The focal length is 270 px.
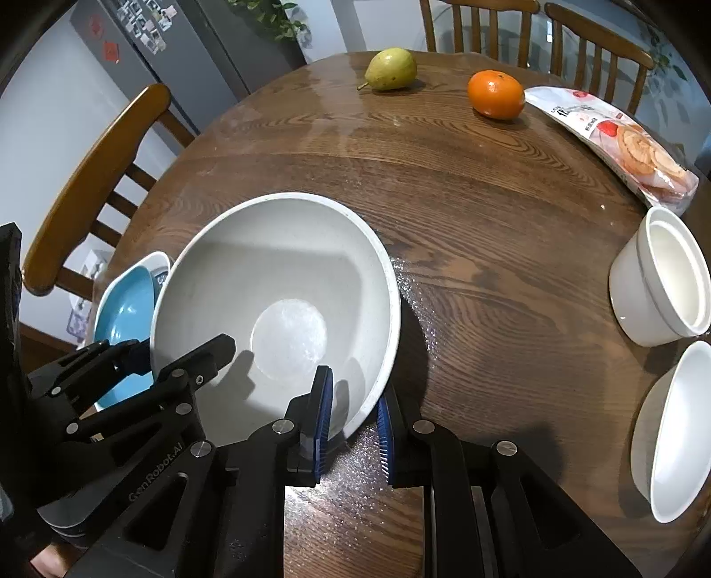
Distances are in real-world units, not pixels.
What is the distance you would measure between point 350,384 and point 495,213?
15.4cm

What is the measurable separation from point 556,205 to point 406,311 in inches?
6.02

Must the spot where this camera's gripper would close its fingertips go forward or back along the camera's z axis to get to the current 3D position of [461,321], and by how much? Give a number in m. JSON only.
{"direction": "forward", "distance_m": 0.024}

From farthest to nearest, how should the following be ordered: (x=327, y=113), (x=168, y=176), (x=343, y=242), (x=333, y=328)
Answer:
(x=168, y=176) > (x=327, y=113) > (x=333, y=328) > (x=343, y=242)

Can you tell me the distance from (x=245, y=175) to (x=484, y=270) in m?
0.247

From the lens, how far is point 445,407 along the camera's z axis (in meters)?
0.139

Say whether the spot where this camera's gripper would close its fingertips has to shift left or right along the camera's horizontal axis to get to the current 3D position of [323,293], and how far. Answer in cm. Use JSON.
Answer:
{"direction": "left", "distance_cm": 1.9}

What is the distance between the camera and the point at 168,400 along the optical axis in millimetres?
94

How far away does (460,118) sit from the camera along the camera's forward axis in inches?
8.55

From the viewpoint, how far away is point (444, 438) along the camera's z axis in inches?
2.88

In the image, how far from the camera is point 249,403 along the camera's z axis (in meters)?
0.156

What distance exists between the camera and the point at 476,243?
168 mm

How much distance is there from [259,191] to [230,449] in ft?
0.753

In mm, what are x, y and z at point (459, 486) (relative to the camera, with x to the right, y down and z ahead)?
(27, 45, 54)

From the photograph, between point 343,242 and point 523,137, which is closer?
point 343,242

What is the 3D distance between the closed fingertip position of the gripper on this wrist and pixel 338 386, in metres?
0.019

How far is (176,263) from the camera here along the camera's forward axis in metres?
0.144

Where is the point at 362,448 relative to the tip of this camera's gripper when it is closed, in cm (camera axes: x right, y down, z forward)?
(0.4, 4.5, 1.1)

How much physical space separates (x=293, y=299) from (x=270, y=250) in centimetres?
3.5

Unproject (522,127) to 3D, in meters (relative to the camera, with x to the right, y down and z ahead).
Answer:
(0.175, -0.182, 0.198)

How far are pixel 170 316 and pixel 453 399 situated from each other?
175 mm

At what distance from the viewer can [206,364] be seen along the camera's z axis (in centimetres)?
13.0

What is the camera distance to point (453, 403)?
13.8 centimetres

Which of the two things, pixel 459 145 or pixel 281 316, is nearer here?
pixel 281 316

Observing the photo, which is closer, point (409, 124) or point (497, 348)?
point (497, 348)

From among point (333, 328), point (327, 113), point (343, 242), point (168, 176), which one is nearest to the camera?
point (343, 242)

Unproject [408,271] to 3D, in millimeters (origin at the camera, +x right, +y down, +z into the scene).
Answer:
(36, -21, 172)
